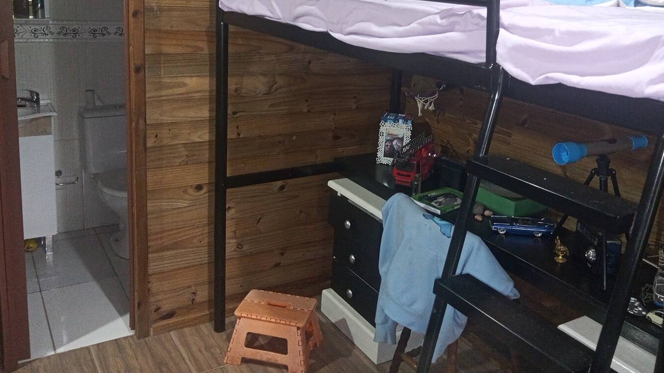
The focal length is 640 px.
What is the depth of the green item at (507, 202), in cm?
254.4
